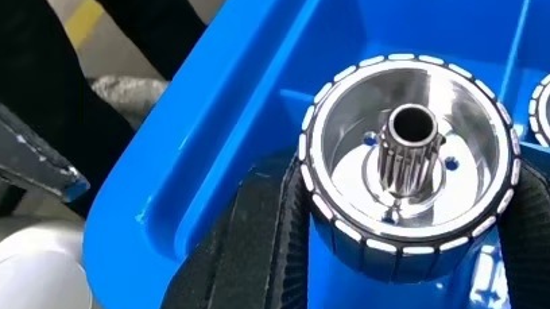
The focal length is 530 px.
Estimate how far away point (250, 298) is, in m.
0.06
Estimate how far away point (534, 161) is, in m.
0.09
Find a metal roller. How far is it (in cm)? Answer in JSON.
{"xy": [409, 149], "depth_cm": 8.2}
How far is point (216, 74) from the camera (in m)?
0.13
